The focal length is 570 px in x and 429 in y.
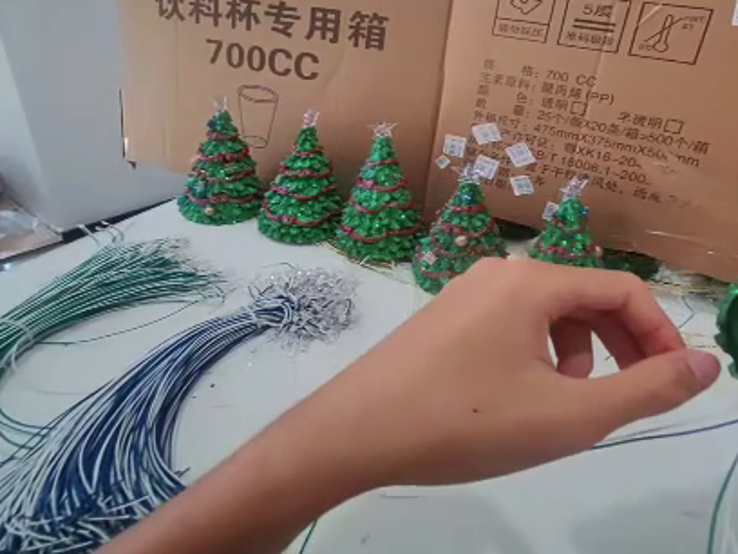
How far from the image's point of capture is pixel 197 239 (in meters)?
0.71

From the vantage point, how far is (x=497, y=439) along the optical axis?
190 mm

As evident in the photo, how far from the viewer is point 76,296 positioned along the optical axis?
60.1cm

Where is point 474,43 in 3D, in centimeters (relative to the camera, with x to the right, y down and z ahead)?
(10.3, -31.0, 52.6)

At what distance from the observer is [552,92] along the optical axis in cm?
50.8

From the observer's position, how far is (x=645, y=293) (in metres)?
0.22

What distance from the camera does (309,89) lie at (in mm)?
664

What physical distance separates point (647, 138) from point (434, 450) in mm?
438

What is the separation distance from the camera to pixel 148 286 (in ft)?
2.05

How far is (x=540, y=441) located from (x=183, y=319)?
0.47 m

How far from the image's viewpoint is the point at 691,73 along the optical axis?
1.377ft

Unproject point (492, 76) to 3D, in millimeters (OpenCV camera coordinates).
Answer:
(123, -266, 536)

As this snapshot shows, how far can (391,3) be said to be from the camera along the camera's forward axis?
0.55m

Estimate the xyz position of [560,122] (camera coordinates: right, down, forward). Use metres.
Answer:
(0.189, -0.197, 0.525)
